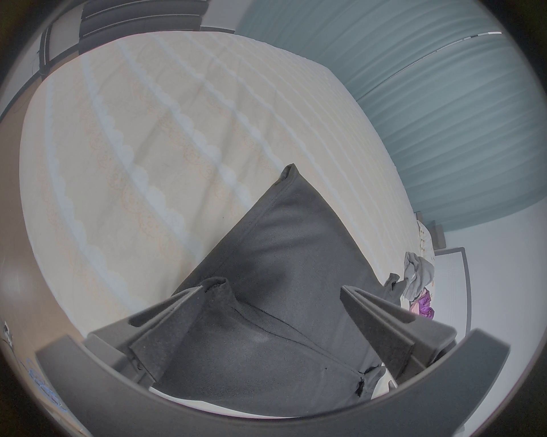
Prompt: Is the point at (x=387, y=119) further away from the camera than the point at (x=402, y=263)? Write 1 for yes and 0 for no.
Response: 1

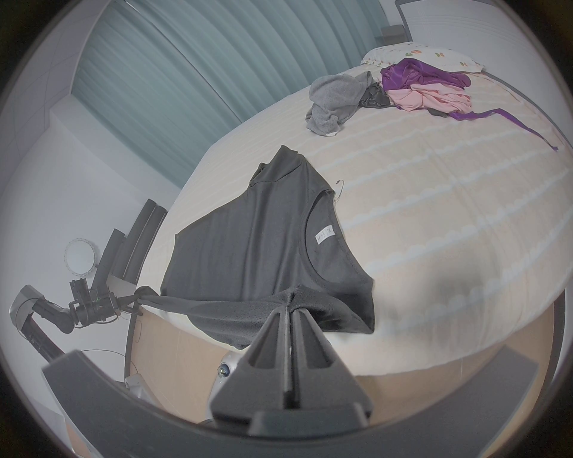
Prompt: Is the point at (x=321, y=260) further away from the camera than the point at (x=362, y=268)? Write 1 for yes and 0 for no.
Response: 1

